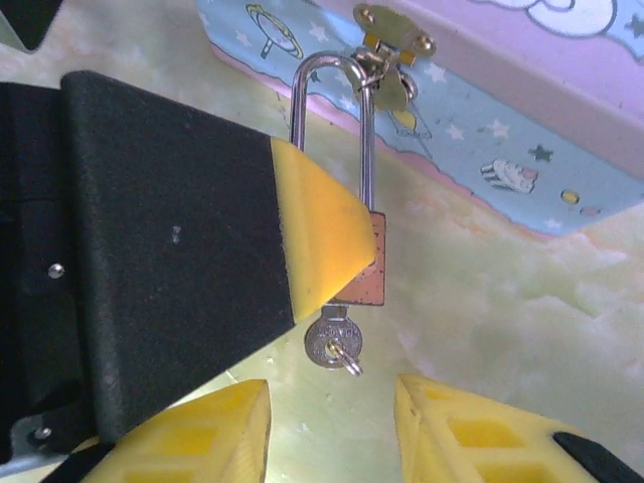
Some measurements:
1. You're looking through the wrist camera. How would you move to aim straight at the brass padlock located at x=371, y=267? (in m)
0.011 meters to the right and 0.023 meters up.
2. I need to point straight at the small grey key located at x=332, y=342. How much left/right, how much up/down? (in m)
Go 0.000 meters to the right and 0.007 meters up.
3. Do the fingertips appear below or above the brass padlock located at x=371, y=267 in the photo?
In the photo, the fingertips are below the brass padlock located at x=371, y=267.
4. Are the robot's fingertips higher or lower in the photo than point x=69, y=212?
In the photo, the robot's fingertips appear lower than point x=69, y=212.
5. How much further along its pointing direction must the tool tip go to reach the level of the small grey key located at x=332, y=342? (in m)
0.011 meters from the fingertips.
